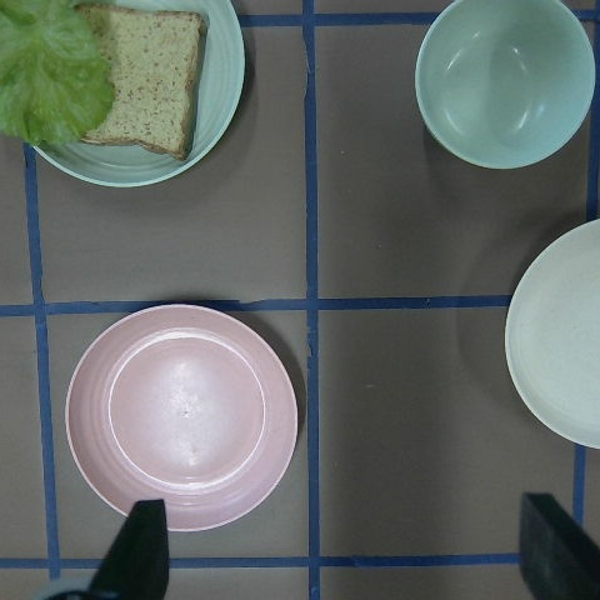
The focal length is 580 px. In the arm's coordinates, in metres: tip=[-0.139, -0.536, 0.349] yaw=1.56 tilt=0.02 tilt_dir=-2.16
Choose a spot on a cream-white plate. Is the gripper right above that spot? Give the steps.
Cream-white plate: at (598, 328)
Spot straight below the gripper: (314, 327)
Offset right in the picture ≈ 0.247 m
Offset up in the picture ≈ -0.001 m
Picture right, in the arm's axes = (cos(yaw), sin(yaw)) = (cos(1.56), sin(1.56)) = (0.011, 1.000)
Picture up, in the arm's axes = (-sin(yaw), cos(yaw)) = (-1.000, 0.011)
Move = offset right × picture right + offset up × picture up = 0.247 × (0.011, 1.000) + (-0.001) × (-1.000, 0.011) = (0.004, 0.247) m
Goal = tip + move = (-0.139, -0.536) + (0.004, 0.247) = (-0.135, -0.289) m
Length of the move = √(0.004² + 0.247²) = 0.247 m
Lined up (within 0.02 m)? 0.247 ≥ 0.02, so no
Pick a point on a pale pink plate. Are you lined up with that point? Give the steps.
Pale pink plate: at (181, 405)
Spot straight below the gripper: (314, 327)
Offset right in the picture ≈ -0.121 m
Offset up in the picture ≈ -0.070 m
Picture right, in the arm's axes = (cos(yaw), sin(yaw)) = (cos(1.56), sin(1.56)) = (0.011, 1.000)
Picture up, in the arm's axes = (-sin(yaw), cos(yaw)) = (-1.000, 0.011)
Move = offset right × picture right + offset up × picture up = -0.121 × (0.011, 1.000) + (-0.070) × (-1.000, 0.011) = (0.069, -0.122) m
Goal = tip + move = (-0.139, -0.536) + (0.069, -0.122) = (-0.070, -0.658) m
Length of the move = √(0.069² + (-0.122)²) = 0.140 m
Lined up (within 0.02 m)? 0.140 ≥ 0.02, so no
